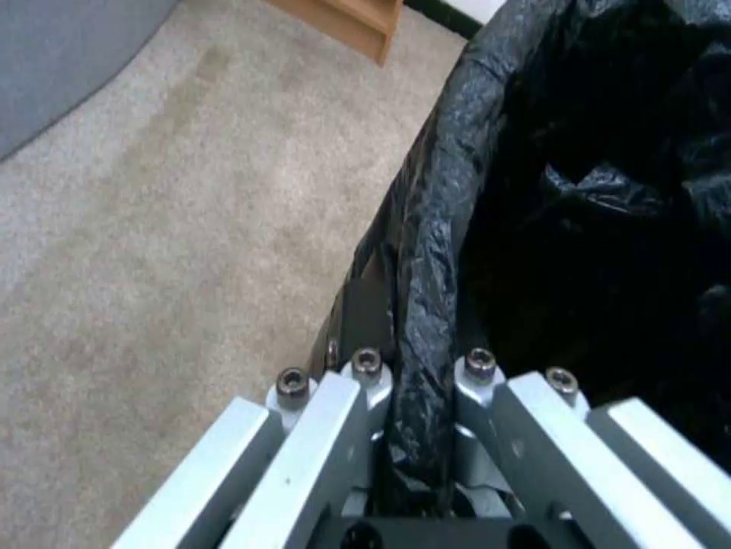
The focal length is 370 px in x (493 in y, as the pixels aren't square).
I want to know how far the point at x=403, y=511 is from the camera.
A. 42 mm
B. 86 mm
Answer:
B. 86 mm
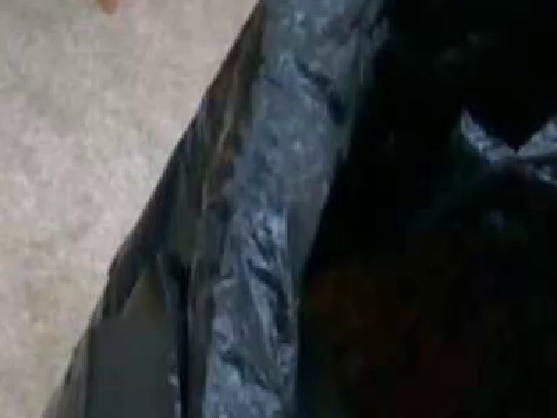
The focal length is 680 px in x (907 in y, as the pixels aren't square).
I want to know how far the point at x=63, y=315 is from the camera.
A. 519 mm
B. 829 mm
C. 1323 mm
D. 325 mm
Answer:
A. 519 mm
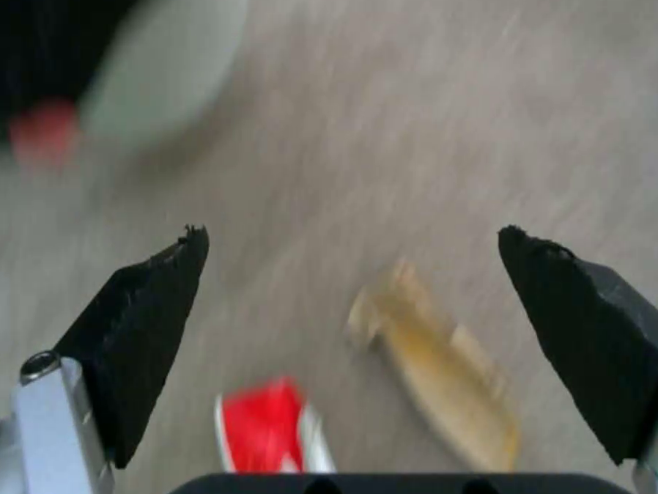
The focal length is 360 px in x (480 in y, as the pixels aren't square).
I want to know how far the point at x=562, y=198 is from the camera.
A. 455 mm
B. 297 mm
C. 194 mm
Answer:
A. 455 mm
